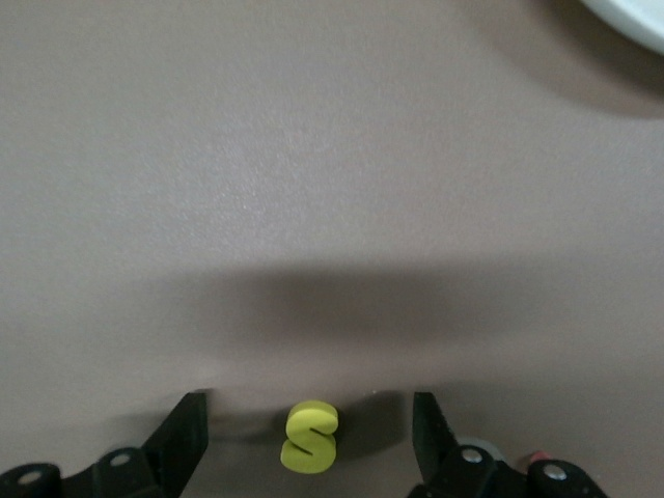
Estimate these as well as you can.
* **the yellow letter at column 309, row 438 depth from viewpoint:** 15.2 cm
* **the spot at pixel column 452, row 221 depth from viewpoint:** 15.9 cm
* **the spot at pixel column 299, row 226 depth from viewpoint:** 15.5 cm
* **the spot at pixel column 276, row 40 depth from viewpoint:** 15.3 cm
